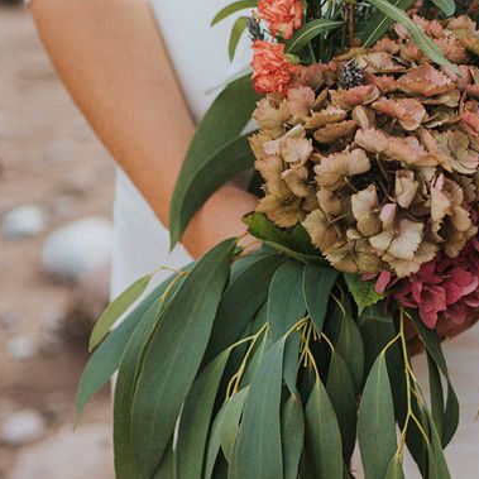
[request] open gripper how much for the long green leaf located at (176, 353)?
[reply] roughly 3.4 cm
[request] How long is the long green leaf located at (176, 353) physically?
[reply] Best guess, 15.2 cm.
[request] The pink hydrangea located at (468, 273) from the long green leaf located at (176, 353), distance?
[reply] Estimated: 19.4 cm.
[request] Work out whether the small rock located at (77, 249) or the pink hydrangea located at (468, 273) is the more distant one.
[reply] The small rock, it's more distant.
